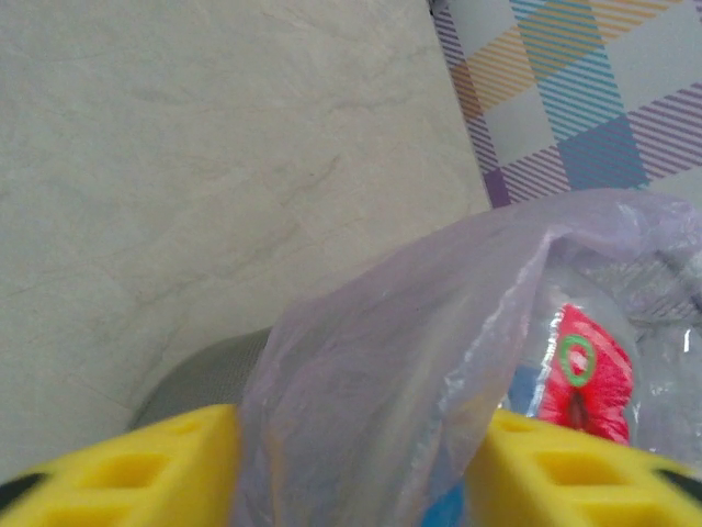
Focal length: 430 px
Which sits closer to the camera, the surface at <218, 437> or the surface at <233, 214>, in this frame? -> The surface at <218, 437> is closer.
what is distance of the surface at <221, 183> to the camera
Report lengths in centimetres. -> Somewhere near 36.2cm.
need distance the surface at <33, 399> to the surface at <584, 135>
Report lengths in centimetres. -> Looks like 63.6cm.
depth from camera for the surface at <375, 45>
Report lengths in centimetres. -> Estimated at 51.8cm.
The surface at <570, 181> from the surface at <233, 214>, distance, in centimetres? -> That's roughly 46.3cm.
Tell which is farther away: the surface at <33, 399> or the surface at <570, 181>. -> The surface at <570, 181>, it's more distant.
